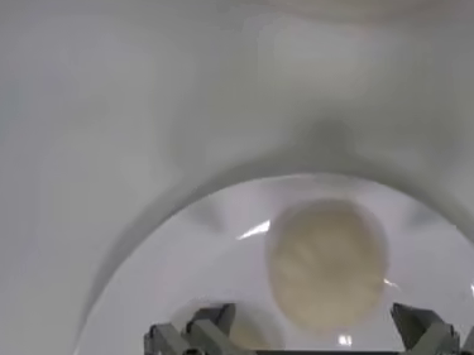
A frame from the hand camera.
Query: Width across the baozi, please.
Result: About 8.5 centimeters, judging by the image.
